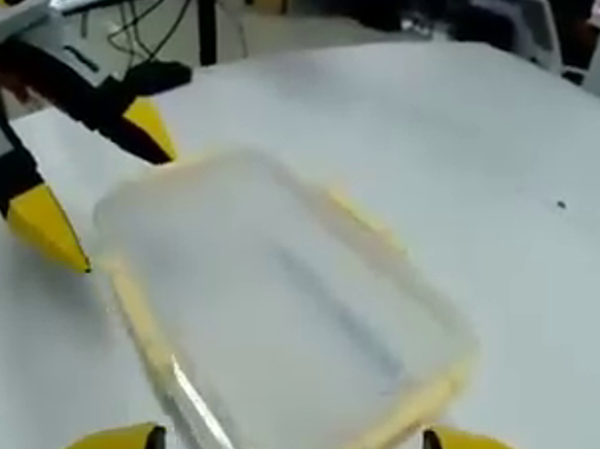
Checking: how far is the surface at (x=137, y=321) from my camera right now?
I'd say 142 mm.
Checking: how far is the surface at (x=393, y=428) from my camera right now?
I'd say 114 mm.
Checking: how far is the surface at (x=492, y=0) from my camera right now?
I'd say 3508 mm.
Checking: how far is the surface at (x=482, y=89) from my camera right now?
I'd say 601 mm.
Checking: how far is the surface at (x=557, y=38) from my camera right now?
I'd say 1661 mm.
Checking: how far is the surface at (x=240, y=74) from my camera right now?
I'd say 572 mm.
